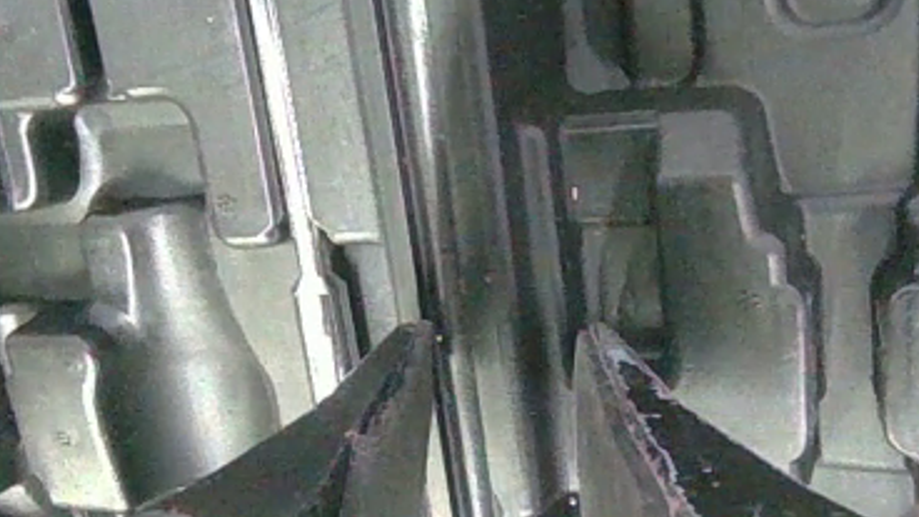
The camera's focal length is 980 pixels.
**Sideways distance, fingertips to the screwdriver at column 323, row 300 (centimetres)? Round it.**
About 3 cm left.

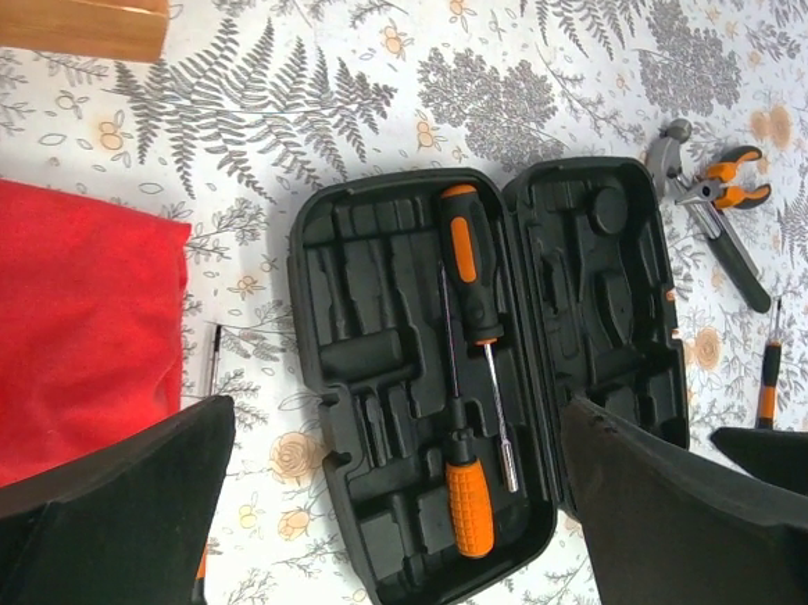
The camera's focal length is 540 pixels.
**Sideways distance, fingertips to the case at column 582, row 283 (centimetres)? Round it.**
About 13 cm right.

